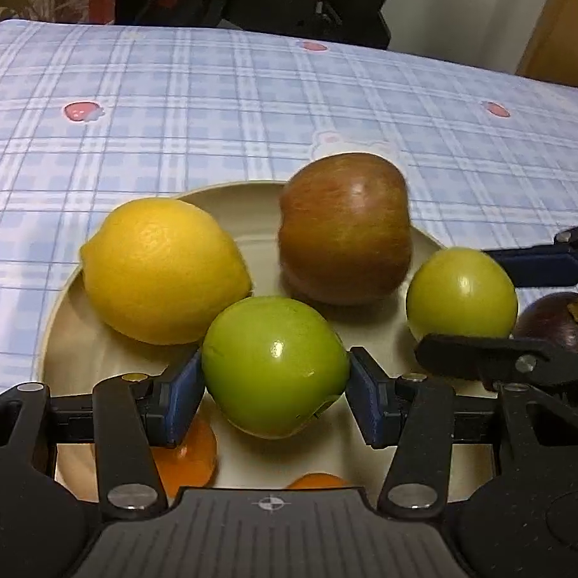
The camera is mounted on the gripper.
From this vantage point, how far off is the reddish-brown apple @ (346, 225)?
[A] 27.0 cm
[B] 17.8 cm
B

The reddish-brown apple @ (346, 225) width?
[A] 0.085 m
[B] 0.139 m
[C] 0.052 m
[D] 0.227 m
C

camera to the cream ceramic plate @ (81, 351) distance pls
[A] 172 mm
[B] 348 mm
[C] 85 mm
A

